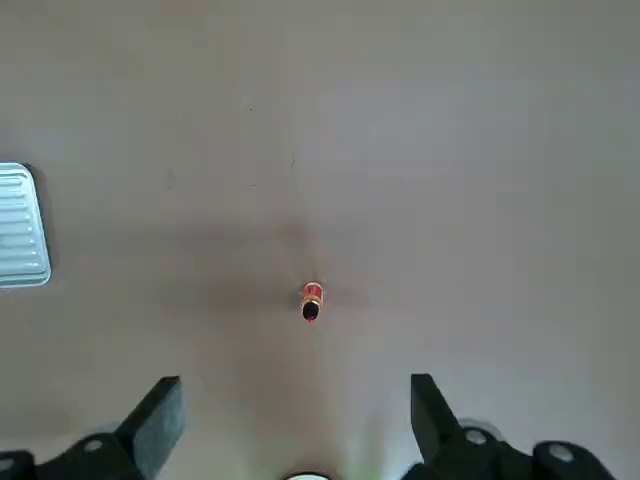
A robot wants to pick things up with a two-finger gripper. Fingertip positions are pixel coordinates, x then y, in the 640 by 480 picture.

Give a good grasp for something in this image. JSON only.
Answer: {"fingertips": [[296, 301], [327, 306]]}

